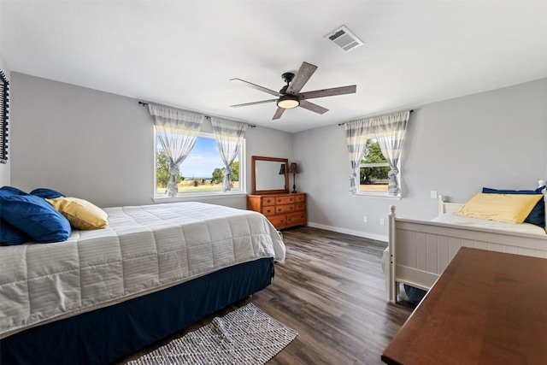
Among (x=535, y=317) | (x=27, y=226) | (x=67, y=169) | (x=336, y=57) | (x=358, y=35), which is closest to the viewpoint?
(x=535, y=317)

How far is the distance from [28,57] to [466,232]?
4.40m

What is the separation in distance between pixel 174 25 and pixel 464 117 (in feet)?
13.1

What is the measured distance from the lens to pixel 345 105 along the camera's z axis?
3689mm

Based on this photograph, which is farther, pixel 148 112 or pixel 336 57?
pixel 148 112

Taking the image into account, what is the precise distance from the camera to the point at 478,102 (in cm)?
319

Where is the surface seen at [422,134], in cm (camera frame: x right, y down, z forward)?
(249, -80, 369)

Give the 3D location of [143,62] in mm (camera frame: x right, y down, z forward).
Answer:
(-1401, -1286, 2369)

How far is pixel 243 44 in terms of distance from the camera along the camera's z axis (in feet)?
6.75

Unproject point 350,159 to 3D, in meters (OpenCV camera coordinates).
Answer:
(1.59, -0.47, 4.53)

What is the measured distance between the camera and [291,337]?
5.49 feet

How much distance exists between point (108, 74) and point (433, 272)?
13.1ft

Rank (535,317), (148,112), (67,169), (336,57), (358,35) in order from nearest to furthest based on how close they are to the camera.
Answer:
(535,317)
(358,35)
(336,57)
(67,169)
(148,112)

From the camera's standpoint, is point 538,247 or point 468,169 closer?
point 538,247

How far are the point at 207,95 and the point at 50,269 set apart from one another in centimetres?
269

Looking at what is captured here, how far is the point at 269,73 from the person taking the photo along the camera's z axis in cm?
260

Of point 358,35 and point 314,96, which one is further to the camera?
point 314,96

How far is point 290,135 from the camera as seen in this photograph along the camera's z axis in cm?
573

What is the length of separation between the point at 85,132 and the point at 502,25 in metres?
4.62

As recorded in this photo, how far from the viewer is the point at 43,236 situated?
1.28 metres

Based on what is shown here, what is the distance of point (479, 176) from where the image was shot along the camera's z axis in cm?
320

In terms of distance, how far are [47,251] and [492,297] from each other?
79.0 inches

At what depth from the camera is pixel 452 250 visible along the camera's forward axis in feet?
5.91
